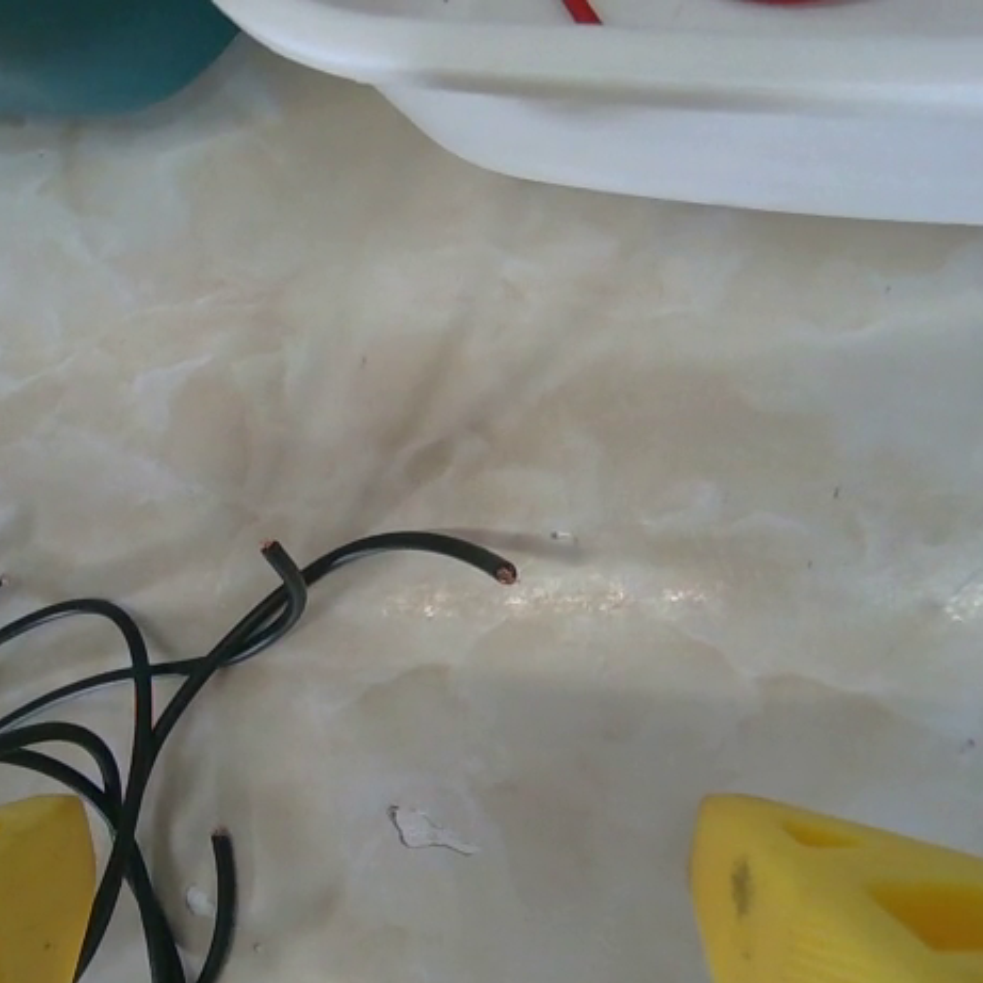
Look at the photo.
Question: Which way should the camera turn, left or right, for the teal bin at (67, 58) to still be visible after whatever is at the centre of the current view has left the frame?
Answer: left

Question: Moving the teal bin at (67, 58) the least distance sideways to touch a side border, which border, left or right, would it touch?
Answer: left

